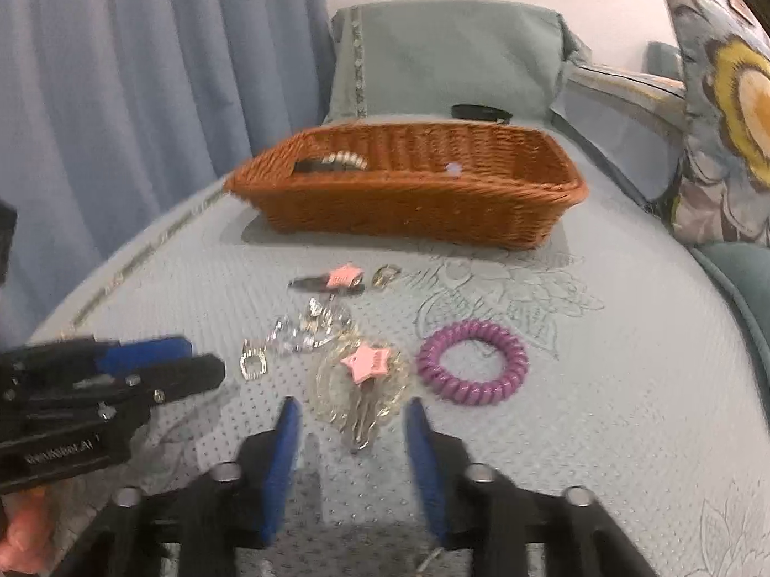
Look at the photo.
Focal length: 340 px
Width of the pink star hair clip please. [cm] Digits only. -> 2.2
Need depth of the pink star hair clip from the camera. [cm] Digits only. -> 15.8
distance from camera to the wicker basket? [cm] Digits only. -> 23.2
